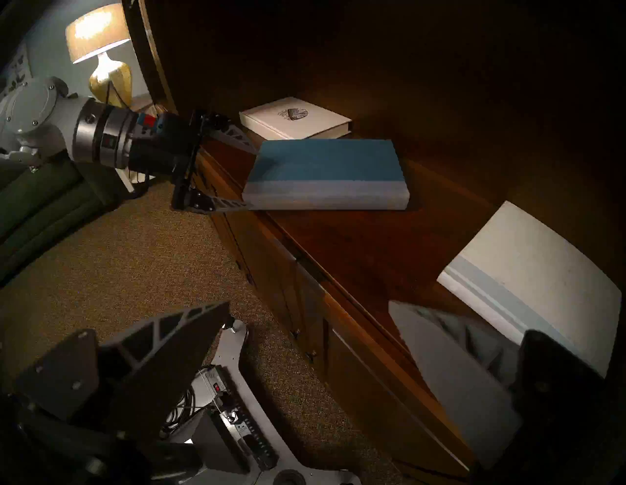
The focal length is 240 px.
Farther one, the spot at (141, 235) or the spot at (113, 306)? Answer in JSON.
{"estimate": "spot at (141, 235)"}
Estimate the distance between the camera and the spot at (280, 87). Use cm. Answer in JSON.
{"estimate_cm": 59.3}
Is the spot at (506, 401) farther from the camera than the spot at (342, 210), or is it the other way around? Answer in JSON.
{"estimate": "spot at (342, 210)"}
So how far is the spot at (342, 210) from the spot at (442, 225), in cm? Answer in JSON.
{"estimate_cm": 14.3}
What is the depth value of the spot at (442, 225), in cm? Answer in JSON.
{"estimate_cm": 32.3}
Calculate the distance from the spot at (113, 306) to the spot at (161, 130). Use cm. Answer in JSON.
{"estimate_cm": 133.7}
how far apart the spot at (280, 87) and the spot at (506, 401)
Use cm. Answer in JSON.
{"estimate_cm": 71.4}
